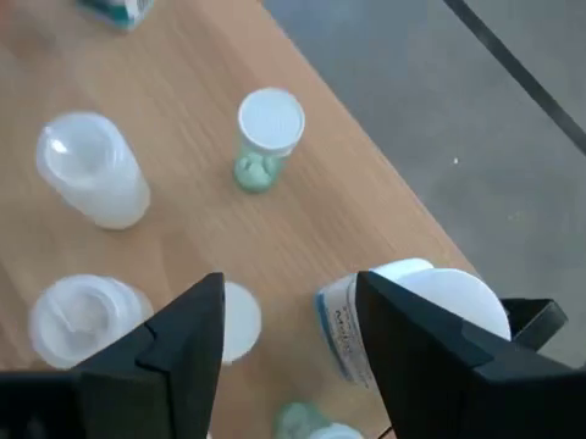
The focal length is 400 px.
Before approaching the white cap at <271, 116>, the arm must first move 0.01 m left and 0.04 m up.
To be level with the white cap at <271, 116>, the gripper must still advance 0.06 m.
